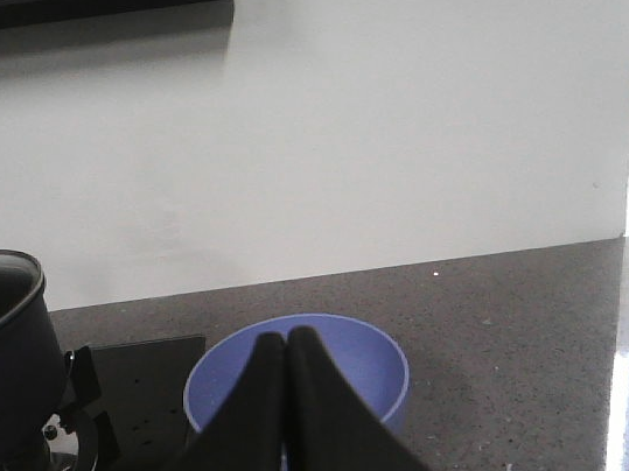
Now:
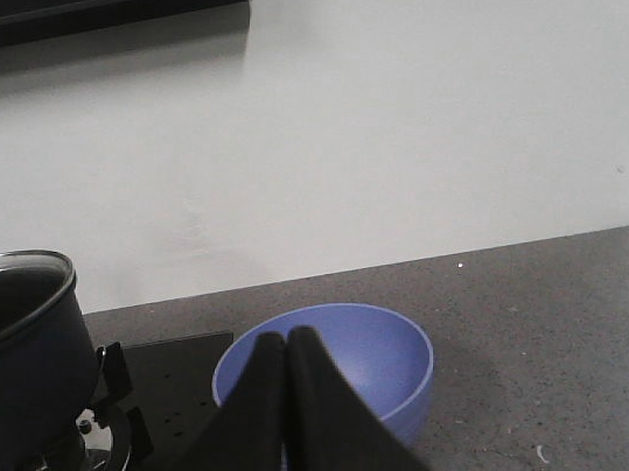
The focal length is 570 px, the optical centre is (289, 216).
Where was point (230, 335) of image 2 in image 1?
[202, 339]
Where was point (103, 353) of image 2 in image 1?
[71, 358]
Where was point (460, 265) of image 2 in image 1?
[435, 273]
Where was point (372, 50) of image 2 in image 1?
[357, 55]
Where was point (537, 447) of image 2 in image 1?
[507, 465]
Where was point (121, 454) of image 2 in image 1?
[88, 461]
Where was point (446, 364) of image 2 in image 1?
[419, 376]
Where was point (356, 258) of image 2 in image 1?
[333, 262]
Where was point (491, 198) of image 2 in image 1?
[469, 208]
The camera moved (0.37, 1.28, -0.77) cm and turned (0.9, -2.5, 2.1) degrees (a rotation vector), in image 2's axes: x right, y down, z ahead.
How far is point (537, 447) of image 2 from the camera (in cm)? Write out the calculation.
In image 1: (507, 465)
Lens distortion: small
Without the rotation = (507, 465) rotated by (-0.9, 2.5, -2.1) degrees = (547, 472)
Shift in y = 472 - 447 = 25 px
Pixels from centre = 472 - 216 = 256 px
Depth = (focal length × move down - pixels from centre × move ahead) / shift = (570 × 1.28 - 256 × (-0.77)) / 25 = (729.6 - (-197.12)) / 25 = 926.72 / 25 = 37.1 cm
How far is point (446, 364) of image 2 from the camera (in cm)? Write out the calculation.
In image 1: (419, 376)
Lens distortion: small
Without the rotation = (419, 376) rotated by (-0.9, 2.5, -2.1) degrees = (452, 382)
Shift in y = 382 - 364 = 18 px
Pixels from centre = 382 - 216 = 166 px
Depth = (focal length × move down - pixels from centre × move ahead) / shift = (570 × 1.28 - 166 × (-0.77)) / 18 = (729.6 - (-127.82)) / 18 = 857.42 / 18 = 47.6 cm
